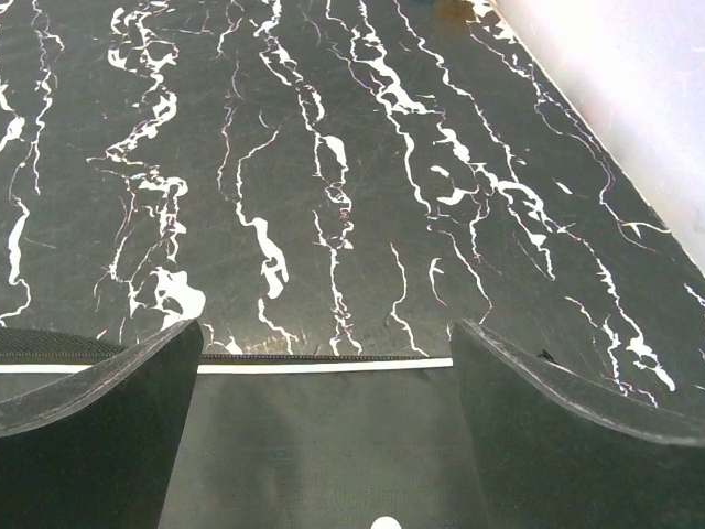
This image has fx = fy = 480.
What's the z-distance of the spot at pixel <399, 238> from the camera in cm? Approximately 26.1 centimeters.
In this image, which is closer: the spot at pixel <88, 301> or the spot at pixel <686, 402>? The spot at pixel <686, 402>.
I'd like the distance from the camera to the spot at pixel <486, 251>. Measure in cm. Approximately 25.5 centimeters.
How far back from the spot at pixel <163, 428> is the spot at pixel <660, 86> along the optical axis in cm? Approximately 16.1 centimeters.
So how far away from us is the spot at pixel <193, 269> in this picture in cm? Approximately 25.6 centimeters.
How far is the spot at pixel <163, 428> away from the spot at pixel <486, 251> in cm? Approximately 18.8 centimeters.
